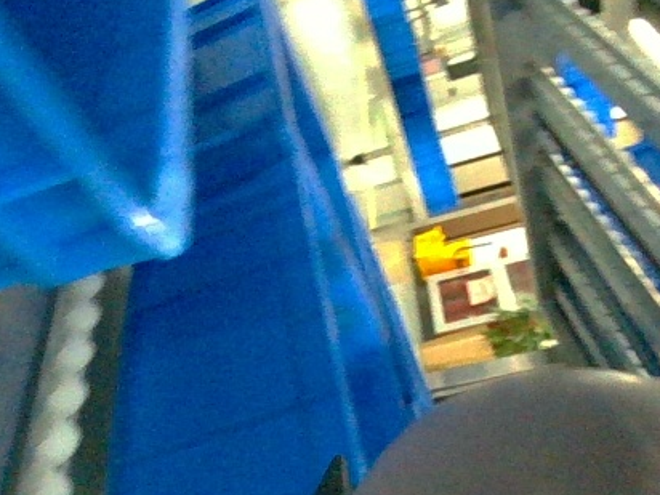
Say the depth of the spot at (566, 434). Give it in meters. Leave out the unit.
0.073
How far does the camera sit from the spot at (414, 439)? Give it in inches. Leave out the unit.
3.3
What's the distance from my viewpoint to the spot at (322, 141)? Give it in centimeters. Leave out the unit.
96.5
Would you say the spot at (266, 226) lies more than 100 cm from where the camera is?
Nope
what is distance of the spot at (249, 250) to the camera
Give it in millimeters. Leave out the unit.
528
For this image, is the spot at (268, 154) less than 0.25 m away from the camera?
Nope
